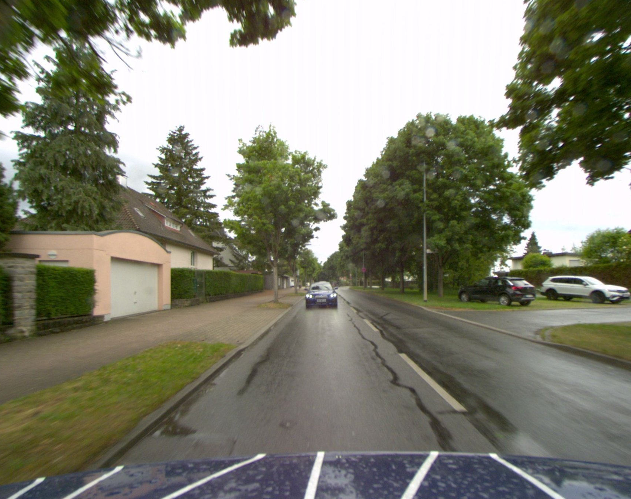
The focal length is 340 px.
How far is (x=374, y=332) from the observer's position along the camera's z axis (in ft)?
31.8

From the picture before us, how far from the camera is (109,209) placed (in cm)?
1885

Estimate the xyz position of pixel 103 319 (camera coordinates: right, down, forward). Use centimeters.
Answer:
(-714, 238, 1126)

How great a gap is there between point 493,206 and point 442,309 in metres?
7.47

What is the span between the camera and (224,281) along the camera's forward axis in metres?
25.0

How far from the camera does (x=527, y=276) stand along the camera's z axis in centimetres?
4069

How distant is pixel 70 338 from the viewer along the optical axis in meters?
9.10

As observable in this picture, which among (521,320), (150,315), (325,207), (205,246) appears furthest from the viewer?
(205,246)

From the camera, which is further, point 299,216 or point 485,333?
point 299,216

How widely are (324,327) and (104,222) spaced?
14.6m

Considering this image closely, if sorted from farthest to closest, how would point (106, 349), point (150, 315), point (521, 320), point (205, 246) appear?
1. point (205, 246)
2. point (150, 315)
3. point (521, 320)
4. point (106, 349)

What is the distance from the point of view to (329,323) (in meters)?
12.0

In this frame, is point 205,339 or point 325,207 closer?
point 205,339

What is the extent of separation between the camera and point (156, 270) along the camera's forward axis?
1702 centimetres

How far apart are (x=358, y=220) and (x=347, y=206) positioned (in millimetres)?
3286

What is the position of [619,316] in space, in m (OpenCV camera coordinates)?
(11.63, 2.54, 12.43)

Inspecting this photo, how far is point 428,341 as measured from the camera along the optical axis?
8233mm

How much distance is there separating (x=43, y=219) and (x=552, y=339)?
72.5ft

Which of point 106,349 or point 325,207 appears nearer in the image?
point 106,349

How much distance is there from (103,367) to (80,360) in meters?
0.89

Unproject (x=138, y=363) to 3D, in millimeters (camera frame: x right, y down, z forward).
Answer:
(-3405, 2202, 6349)

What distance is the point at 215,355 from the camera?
6.94 m

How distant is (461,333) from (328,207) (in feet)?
43.4
